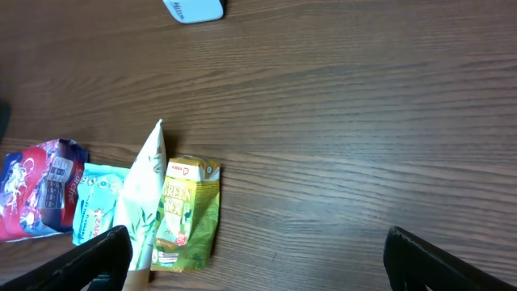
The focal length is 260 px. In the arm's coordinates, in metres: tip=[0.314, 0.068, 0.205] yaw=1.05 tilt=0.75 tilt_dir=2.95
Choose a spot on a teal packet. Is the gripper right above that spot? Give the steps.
Teal packet: pixel (101, 185)
Spot straight below the gripper: (310, 224)
Error right in the image ≈ -0.284 m
Error up in the image ≈ 0.048 m
Image right, in the arm's axes = (cos(yaw), sin(yaw)) = (cos(1.05), sin(1.05)) = (0.498, 0.867)
Image up, in the arm's axes = (-sin(yaw), cos(yaw)) = (-0.867, 0.498)
Move = error right × image right + error up × image up = -0.284 × (0.498, 0.867) + 0.048 × (-0.867, 0.498) = (-0.183, -0.222) m
Target = tip + move = (0.314, 0.068) + (-0.183, -0.222) = (0.131, -0.154) m
Length of the move = √((-0.183)² + (-0.222)²) = 0.288 m
Lined up (within 0.02 m)? 0.288 ≥ 0.02, so no
